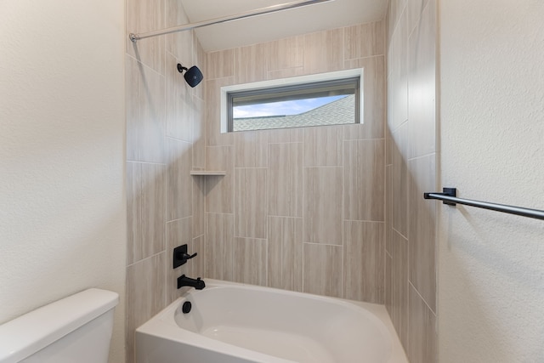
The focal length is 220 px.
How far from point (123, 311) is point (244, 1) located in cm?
205

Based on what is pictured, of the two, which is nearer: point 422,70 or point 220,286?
point 422,70

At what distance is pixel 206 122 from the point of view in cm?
187

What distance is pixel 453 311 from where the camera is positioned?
26.3 inches

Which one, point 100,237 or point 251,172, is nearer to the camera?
point 100,237

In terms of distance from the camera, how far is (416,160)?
0.95 meters

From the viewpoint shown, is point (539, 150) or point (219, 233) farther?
point (219, 233)

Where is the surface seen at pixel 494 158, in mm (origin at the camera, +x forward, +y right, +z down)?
(521, 535, -55)

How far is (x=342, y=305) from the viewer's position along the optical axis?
1.51 meters

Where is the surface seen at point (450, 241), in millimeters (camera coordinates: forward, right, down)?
(691, 568, 190)

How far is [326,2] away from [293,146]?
3.21 feet

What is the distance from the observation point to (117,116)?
110 cm

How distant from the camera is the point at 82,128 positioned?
0.95 m

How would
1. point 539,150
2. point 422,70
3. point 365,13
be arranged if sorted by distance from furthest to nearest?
point 365,13 → point 422,70 → point 539,150

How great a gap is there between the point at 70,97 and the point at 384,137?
68.1 inches

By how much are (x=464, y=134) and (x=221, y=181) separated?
61.5 inches

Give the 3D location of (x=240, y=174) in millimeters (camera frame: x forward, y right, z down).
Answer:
(1787, -256, -56)

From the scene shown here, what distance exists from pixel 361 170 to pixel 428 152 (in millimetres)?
720

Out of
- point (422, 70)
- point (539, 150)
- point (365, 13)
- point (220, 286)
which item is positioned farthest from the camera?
point (220, 286)

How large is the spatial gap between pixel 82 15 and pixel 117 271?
1190 millimetres

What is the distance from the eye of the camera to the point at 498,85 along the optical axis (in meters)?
0.50

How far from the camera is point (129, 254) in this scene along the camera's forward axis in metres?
1.15

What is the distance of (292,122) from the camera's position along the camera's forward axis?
5.89ft
